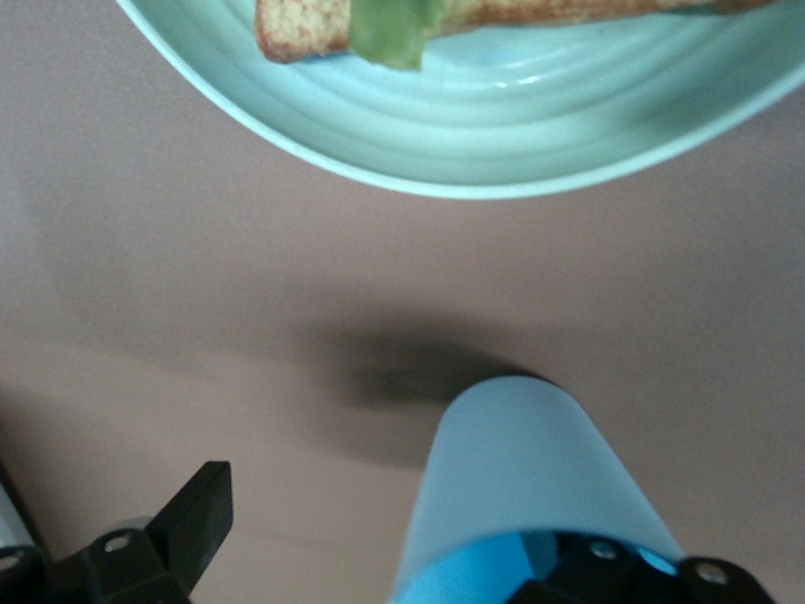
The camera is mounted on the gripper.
The arm brings its fingertips to the pale green bowl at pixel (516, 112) by translating the gripper 3.9 cm right, 11.6 cm up and 2.7 cm back.
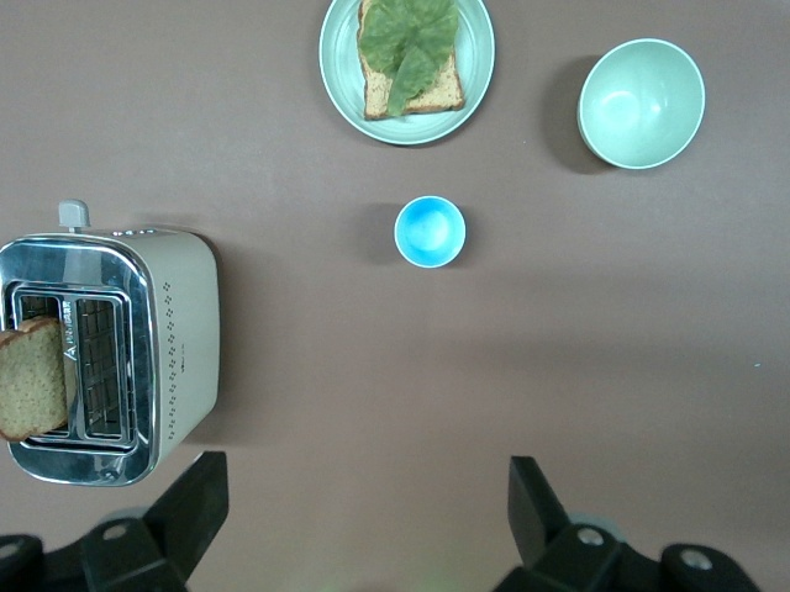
The arm brings its fingertips to the cream-and-chrome toaster by translating the gripper 23.5 cm left, 4.4 cm up and 27.7 cm forward.
